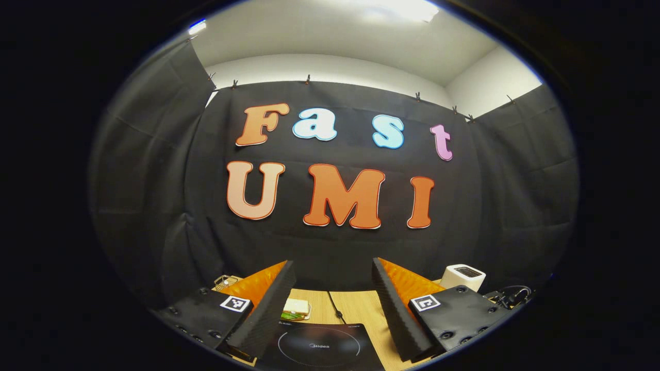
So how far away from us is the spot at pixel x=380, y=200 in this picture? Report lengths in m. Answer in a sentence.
The z-distance from the camera to the spot at pixel x=380, y=200 is 0.688 m.
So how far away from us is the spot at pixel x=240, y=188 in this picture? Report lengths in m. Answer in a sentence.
The z-distance from the camera to the spot at pixel x=240, y=188 is 0.674 m.
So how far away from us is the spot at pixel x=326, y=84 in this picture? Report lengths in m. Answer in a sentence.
The z-distance from the camera to the spot at pixel x=326, y=84 is 0.908 m.
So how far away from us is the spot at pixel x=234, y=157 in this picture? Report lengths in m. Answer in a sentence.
The z-distance from the camera to the spot at pixel x=234, y=157 is 0.709 m.
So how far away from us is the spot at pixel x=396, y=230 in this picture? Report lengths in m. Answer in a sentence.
The z-distance from the camera to the spot at pixel x=396, y=230 is 0.669 m.
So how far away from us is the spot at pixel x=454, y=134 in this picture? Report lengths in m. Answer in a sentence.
The z-distance from the camera to the spot at pixel x=454, y=134 is 0.819 m.
